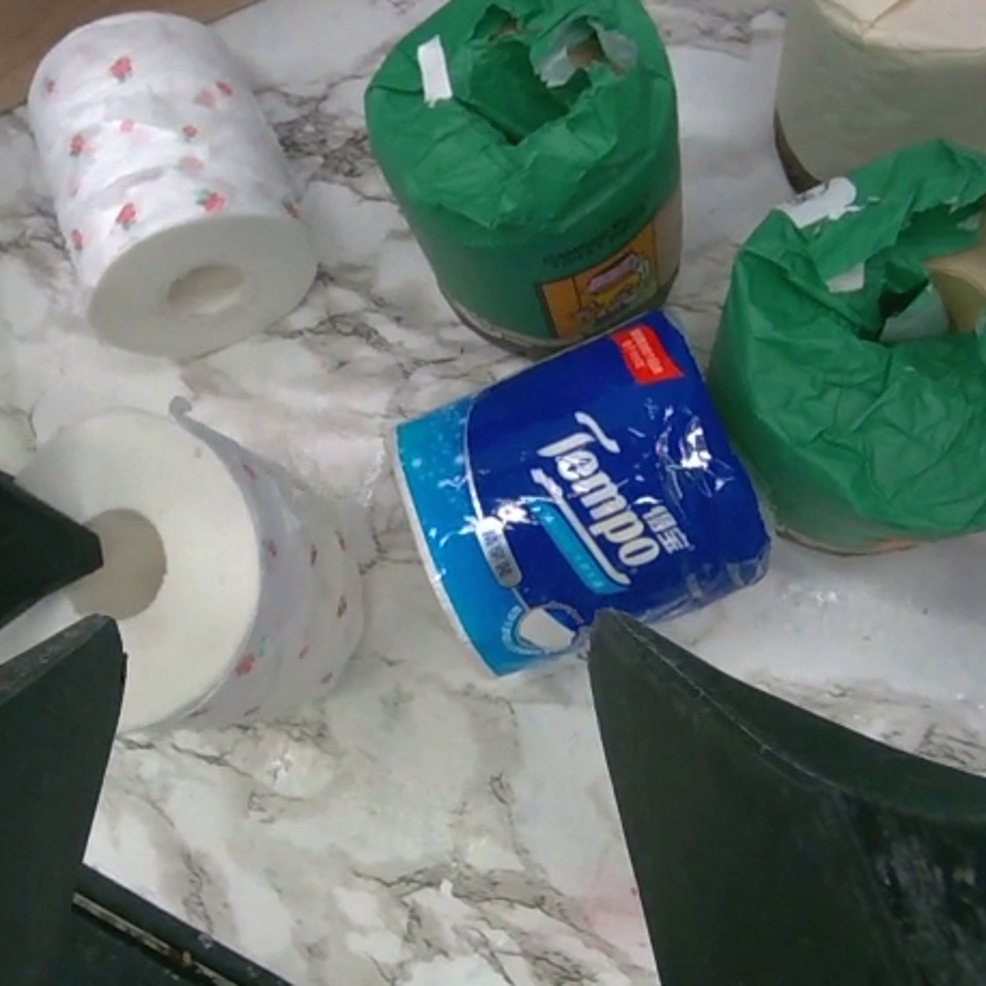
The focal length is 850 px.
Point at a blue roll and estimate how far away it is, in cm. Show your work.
Location: (575, 489)
Opposite edges: (429, 569), (726, 437)
Span in pixels = sqrt((726 - 429)^2 + (569 - 437)^2) = 325 px
Actual span: about 10.6 cm
Depth = focal length * actual span / span in pixels = 850 * 10.6 / 325 = 27.7 cm
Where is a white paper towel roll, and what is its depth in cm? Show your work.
Location: (168, 173)
Opposite edges: (57, 216), (279, 147)
Span in pixels = sqrt((279 - 57)^2 + (216 - 147)^2) = 232 px
Actual span: about 10.4 cm
Depth = focal length * actual span / span in pixels = 850 * 10.4 / 232 = 38.1 cm
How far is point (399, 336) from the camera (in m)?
0.42
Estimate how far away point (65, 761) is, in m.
0.12
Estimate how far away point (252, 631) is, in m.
0.27
